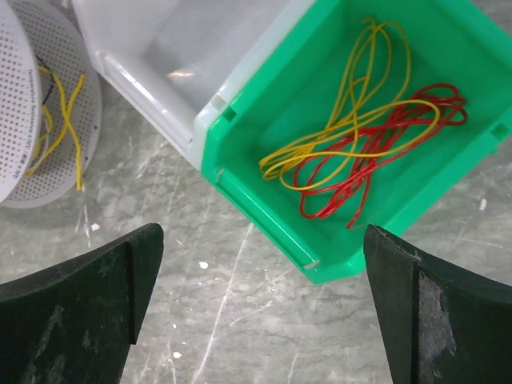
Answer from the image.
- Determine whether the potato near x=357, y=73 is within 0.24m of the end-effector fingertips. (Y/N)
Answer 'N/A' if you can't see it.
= N/A
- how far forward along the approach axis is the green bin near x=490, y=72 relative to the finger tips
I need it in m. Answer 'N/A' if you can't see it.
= 0.085
